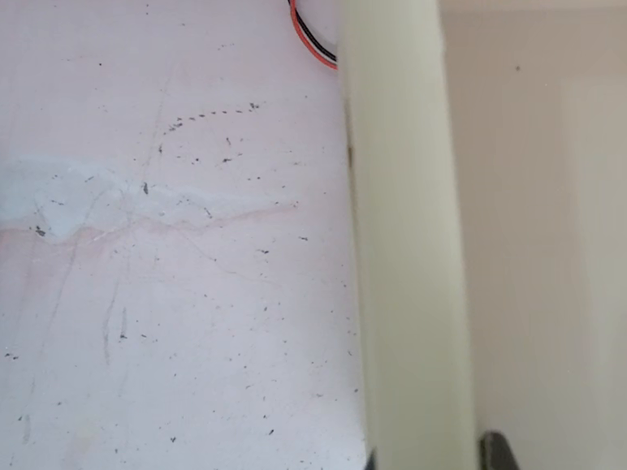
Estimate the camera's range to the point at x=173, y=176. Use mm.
Around 341 millimetres
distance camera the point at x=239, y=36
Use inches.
Around 13.5 inches
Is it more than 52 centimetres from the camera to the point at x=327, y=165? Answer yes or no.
No
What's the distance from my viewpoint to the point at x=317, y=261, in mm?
Around 333 millimetres
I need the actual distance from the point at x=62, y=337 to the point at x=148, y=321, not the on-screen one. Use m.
Around 0.043 metres
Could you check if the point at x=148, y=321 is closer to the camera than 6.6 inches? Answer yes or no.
No
